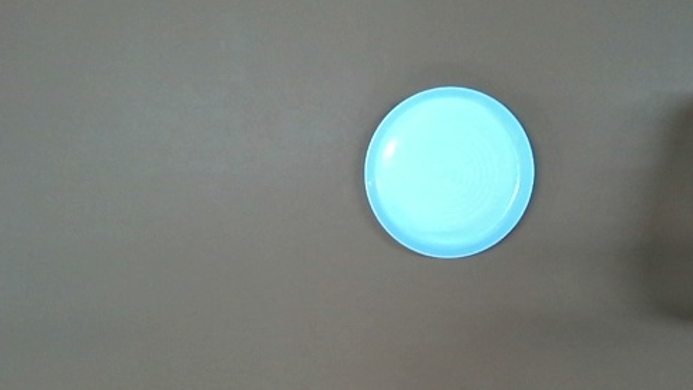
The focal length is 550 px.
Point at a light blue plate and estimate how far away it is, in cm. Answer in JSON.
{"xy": [448, 161], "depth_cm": 60.7}
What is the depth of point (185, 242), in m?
0.648
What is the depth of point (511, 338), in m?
0.647
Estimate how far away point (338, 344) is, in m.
0.659
